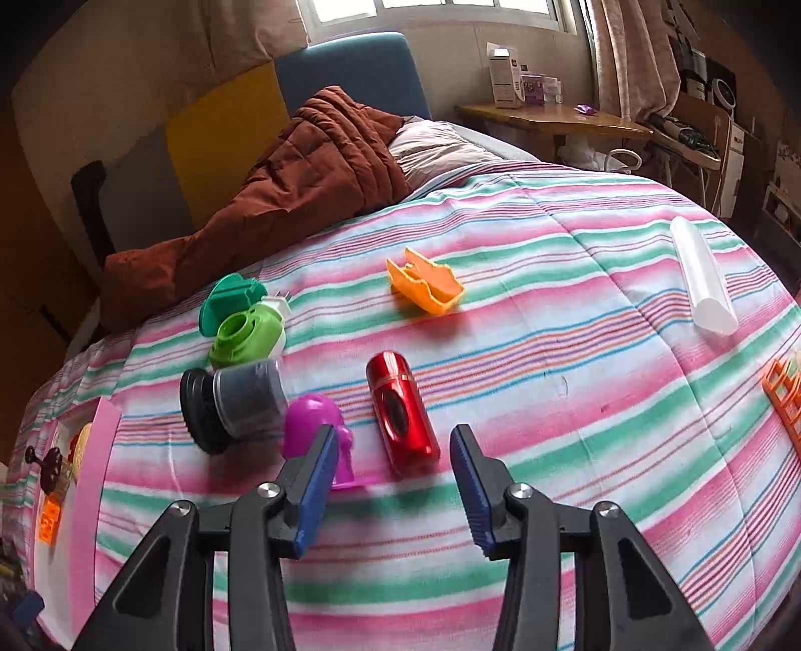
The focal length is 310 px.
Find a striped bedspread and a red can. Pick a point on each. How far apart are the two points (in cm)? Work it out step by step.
Striped bedspread: pixel (576, 364), depth ≈ 16.9 cm
Red can: pixel (410, 441), depth ≈ 14.2 cm
Gap across the image ≈ 11.3 cm
Depth gap = 16.9 − 14.2 = 2.7 cm
Straight-line distance = √(gap across the image² + depth gap²) = √(11.3² + 2.7²) = 11.6 cm
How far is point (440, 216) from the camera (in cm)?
31.4
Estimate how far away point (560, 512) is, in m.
0.07
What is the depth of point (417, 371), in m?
0.20
